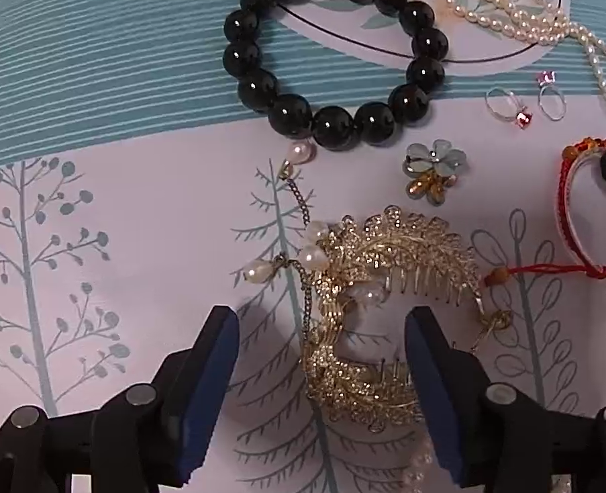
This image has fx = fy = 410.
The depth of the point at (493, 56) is 6.2 inches.
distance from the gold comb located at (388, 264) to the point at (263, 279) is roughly 1.6 inches
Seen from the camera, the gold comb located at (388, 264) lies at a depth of 5.3 inches.
